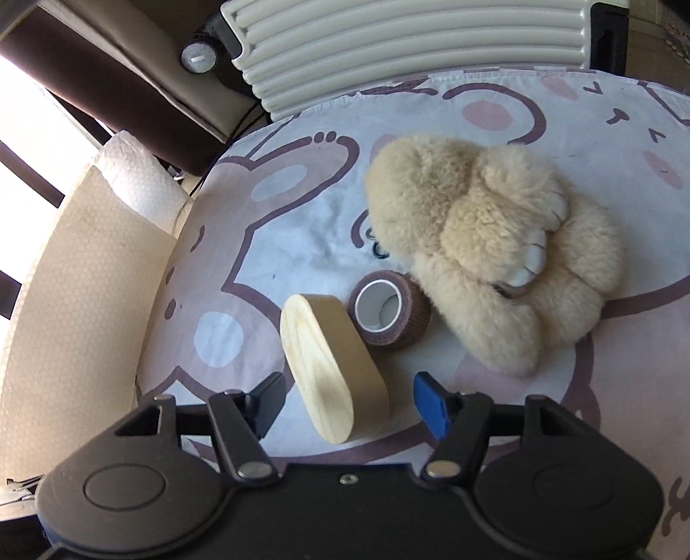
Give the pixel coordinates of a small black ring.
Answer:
(379, 249)

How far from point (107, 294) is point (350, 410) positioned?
0.306m

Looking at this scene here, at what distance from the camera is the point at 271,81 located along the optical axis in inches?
12.32

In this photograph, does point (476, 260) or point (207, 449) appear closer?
point (476, 260)

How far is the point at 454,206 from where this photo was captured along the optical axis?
5.37 inches

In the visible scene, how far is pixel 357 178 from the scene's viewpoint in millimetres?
263

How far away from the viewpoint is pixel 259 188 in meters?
0.313

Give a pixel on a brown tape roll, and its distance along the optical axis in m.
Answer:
[390, 312], 0.171 m

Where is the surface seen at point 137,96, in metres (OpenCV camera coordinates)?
(-0.269, -0.255, 0.275)

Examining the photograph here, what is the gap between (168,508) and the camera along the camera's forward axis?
0.040m

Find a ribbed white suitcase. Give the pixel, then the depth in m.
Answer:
(410, 44), 0.257 m

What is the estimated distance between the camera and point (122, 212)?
0.302 meters

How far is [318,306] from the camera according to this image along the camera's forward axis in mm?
176

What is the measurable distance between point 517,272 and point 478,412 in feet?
0.232

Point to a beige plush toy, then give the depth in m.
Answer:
(497, 249), 0.123 m

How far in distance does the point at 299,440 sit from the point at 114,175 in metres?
0.359

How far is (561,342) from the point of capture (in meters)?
0.137

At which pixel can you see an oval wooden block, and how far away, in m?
(332,367), 0.155 m

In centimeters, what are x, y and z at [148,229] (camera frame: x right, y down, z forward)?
(-25.8, -8.8, 34.5)

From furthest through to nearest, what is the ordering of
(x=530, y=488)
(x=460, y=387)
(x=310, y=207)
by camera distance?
(x=310, y=207) > (x=460, y=387) > (x=530, y=488)

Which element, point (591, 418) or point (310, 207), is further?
point (310, 207)

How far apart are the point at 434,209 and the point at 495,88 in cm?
22.6
